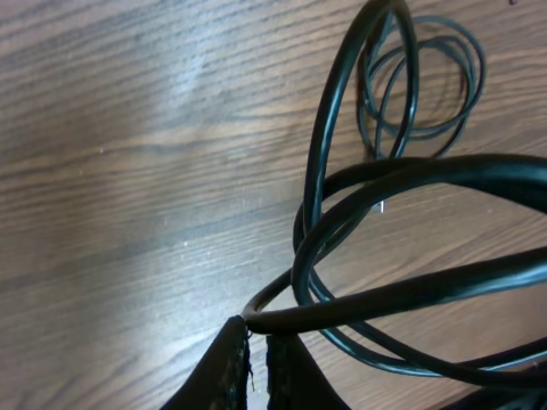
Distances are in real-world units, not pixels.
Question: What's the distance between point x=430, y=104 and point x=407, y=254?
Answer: roughly 5.3 inches

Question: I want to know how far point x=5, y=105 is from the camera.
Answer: roughly 8.5 inches

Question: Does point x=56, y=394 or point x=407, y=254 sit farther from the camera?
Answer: point x=407, y=254

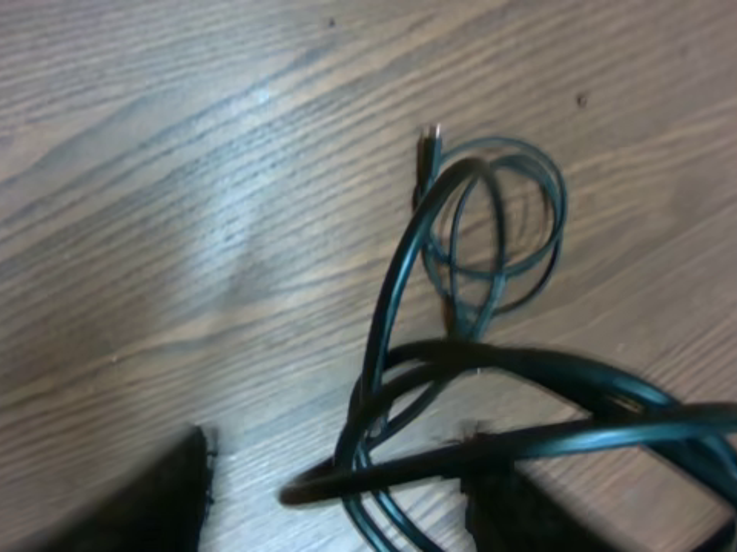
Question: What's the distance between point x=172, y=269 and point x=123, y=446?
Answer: roughly 4.0 inches

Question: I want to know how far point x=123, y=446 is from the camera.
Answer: roughly 10.3 inches

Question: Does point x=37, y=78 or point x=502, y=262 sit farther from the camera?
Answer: point x=502, y=262

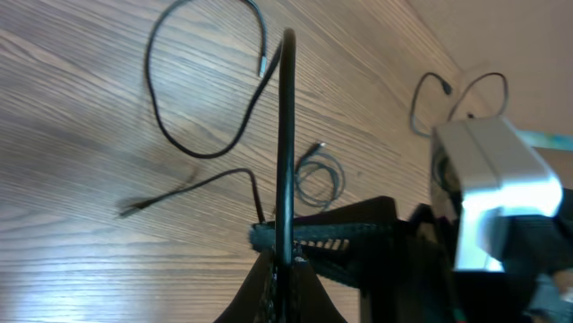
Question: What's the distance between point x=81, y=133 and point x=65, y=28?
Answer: roughly 4.2 inches

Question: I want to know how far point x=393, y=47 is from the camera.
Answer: roughly 21.7 inches

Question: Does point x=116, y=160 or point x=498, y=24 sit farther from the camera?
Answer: point x=498, y=24

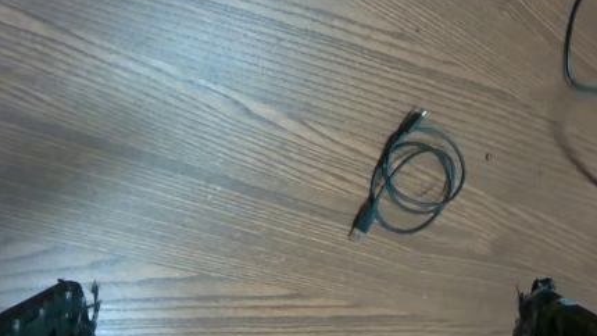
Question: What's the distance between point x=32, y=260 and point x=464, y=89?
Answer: roughly 17.5 inches

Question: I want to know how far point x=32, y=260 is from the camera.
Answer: roughly 13.9 inches

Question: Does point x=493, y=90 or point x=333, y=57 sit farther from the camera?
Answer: point x=493, y=90

